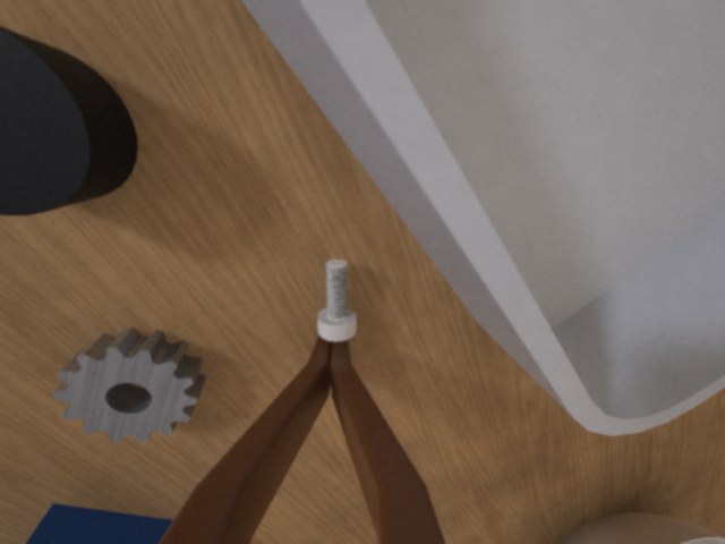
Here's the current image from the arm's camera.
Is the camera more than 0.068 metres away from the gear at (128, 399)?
yes
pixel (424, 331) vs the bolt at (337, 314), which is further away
Pixel (424, 331) lies farther out.
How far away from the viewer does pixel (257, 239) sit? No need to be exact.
I'd estimate 11 centimetres.
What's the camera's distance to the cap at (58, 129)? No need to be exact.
It's 7 centimetres away.
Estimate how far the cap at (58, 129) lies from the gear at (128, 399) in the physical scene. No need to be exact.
My estimate is 10 centimetres.
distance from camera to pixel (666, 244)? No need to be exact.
It's about 14 centimetres away.
